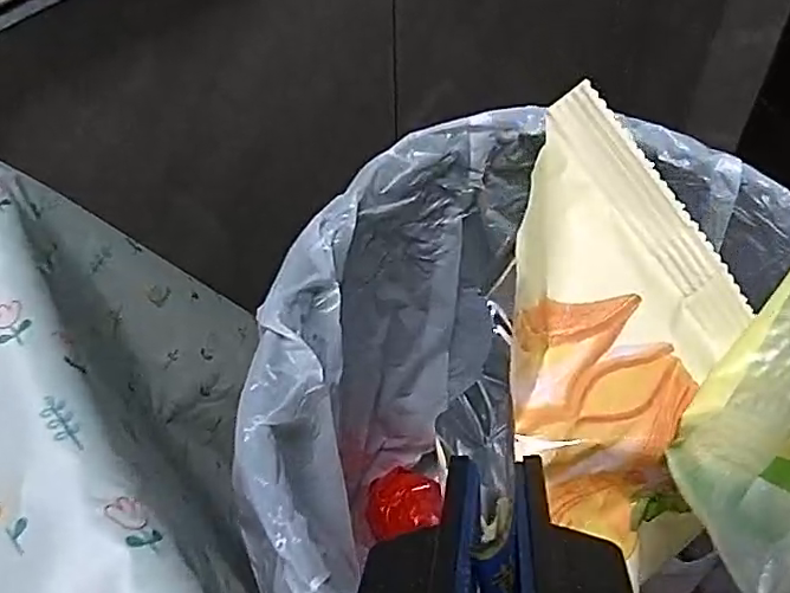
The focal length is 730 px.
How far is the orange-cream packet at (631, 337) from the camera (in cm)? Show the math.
Actual size ≈ 4.3 cm
Endpoints: (515, 310), (718, 358)
Size in pixels = √((718 - 515)² + (358 - 310)²) = 209 px
Distance from the camera = focal length · actual size / size in pixels = 730 · 4.3 / 209 = 15.0 cm
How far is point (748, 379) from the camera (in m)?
0.143
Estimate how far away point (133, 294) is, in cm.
39.7
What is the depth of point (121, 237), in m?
0.389
